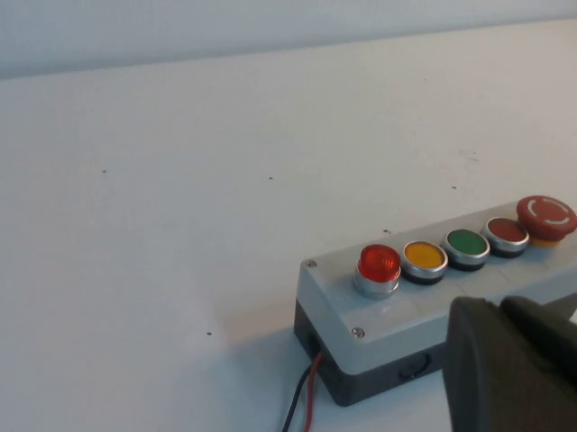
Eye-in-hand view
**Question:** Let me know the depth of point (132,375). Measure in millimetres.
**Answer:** Approximately 358 mm.

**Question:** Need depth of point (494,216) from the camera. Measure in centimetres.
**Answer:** About 36.7 cm from the camera.

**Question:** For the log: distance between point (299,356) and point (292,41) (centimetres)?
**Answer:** 53.1 cm

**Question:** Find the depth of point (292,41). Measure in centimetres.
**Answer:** The camera is 77.6 cm from point (292,41).

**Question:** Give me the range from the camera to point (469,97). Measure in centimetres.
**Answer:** Its depth is about 67.9 cm.

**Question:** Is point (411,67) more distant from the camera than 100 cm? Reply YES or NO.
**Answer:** NO.

